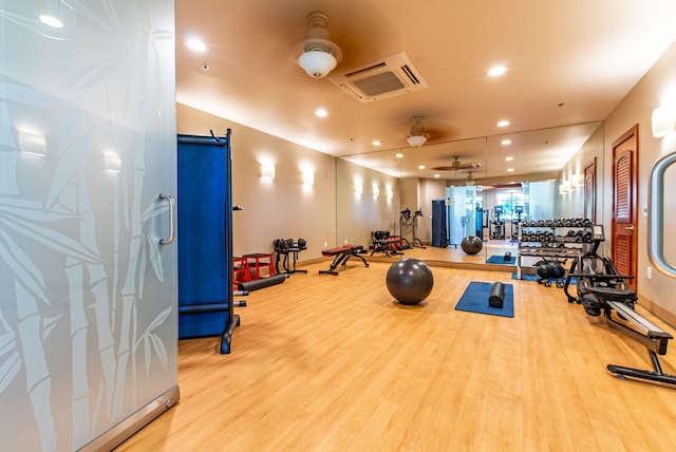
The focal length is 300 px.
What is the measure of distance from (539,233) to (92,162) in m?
6.75

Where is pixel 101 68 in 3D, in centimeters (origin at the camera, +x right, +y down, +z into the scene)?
(-110, -74, 140)

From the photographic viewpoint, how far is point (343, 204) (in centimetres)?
873

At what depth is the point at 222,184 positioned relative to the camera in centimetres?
288

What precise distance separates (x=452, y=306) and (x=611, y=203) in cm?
340

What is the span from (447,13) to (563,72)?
210 centimetres

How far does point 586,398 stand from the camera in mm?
1906

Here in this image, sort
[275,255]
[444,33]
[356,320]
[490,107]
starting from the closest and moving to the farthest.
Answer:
[444,33] → [356,320] → [490,107] → [275,255]

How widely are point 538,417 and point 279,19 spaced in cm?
352

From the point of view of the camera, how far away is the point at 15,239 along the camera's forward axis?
1.10 metres

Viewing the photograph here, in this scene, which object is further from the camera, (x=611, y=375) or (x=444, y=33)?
(x=444, y=33)

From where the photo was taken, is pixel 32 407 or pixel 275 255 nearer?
pixel 32 407

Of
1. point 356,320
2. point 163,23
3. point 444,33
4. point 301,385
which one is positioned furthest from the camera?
point 356,320

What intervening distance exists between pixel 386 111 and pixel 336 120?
0.94m

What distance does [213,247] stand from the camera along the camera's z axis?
289 cm

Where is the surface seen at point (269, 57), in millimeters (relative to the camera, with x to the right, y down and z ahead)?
(-753, -1863, 3318)

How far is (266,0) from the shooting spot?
2.45 metres

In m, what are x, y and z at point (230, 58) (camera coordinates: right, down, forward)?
(-1.20, -1.87, 3.35)

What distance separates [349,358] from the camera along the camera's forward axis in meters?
2.48

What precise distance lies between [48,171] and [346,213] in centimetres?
768

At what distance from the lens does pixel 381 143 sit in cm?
718

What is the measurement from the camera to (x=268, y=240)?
6.29 meters

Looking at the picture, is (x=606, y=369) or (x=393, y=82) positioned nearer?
(x=606, y=369)
